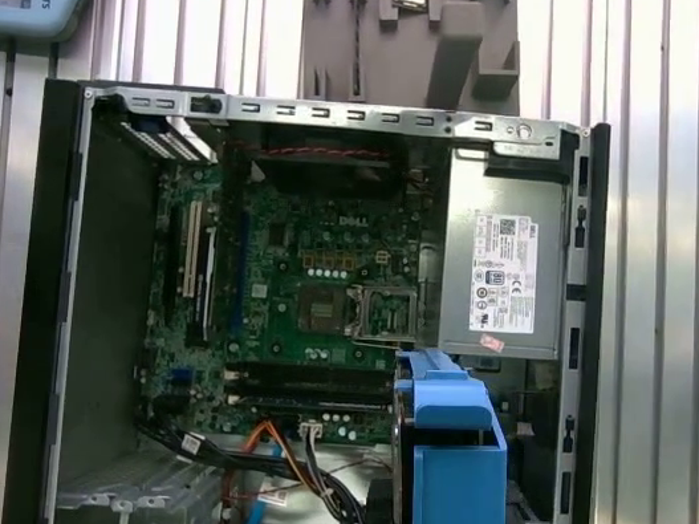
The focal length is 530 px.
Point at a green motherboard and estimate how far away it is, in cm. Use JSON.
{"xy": [283, 296], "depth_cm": 48.2}
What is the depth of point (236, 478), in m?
0.424
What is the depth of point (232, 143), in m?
0.410
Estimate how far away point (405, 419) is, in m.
0.121
